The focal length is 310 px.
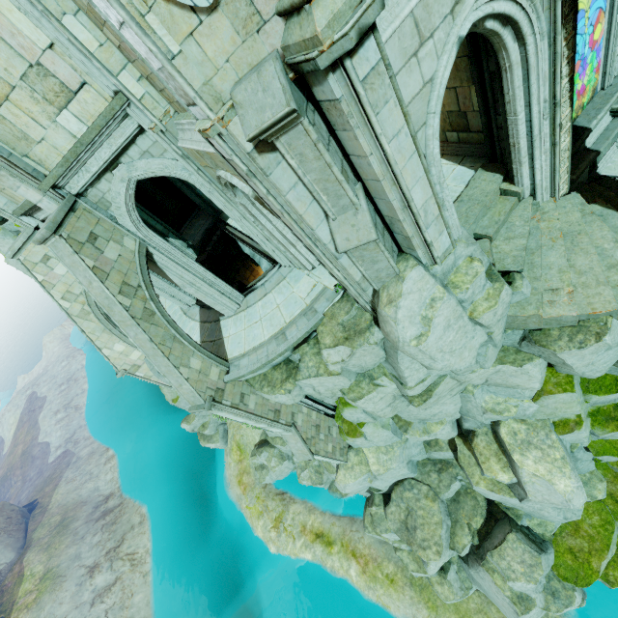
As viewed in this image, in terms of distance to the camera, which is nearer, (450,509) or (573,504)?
(573,504)

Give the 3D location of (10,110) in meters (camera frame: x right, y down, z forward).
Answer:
(-6.77, -4.50, 7.00)

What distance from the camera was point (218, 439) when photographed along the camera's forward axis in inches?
1124

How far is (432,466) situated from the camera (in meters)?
15.7

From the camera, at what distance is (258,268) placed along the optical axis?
24828 mm

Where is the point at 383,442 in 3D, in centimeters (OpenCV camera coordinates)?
(369, 659, 1522)

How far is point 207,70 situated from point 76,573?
134 feet

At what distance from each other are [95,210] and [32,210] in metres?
2.80

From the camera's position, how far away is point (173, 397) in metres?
26.5

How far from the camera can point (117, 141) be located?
7.87m

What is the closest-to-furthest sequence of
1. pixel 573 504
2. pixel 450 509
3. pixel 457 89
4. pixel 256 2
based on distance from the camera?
pixel 256 2 < pixel 457 89 < pixel 573 504 < pixel 450 509

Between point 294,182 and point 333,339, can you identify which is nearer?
point 294,182

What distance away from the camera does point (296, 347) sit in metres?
10.8

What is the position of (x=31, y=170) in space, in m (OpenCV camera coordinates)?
(-6.98, -3.49, 7.77)

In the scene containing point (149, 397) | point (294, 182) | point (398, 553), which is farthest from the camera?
point (149, 397)

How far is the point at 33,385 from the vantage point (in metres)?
60.4

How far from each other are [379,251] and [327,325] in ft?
13.8

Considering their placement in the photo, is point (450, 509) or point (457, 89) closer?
point (457, 89)

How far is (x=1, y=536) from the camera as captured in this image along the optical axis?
30.9m

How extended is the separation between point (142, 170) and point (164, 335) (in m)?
4.82

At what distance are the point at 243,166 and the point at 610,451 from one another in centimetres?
1539

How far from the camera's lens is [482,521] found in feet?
45.3

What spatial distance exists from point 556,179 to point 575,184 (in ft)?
4.77
